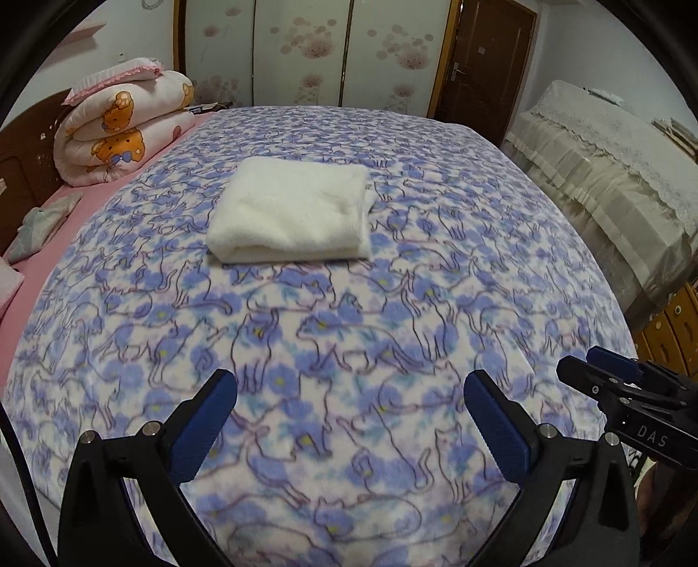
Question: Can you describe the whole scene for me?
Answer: This is a bedroom seen past two dark gripper fingers, with a bed covered in a blue and white cat-patterned spread and a folded white fluffy item lying on it. A rolled quilt with cartoon bears and a pillow are piled by the headboard on the left. Pale floral panels and a brown door stand at the back, and something draped in white lacy fabric is on the right.

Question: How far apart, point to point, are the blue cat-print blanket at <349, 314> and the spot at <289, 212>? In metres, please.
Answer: Around 0.197 meters

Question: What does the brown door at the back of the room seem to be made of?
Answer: Probably wood

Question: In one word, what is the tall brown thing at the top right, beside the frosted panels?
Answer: Door

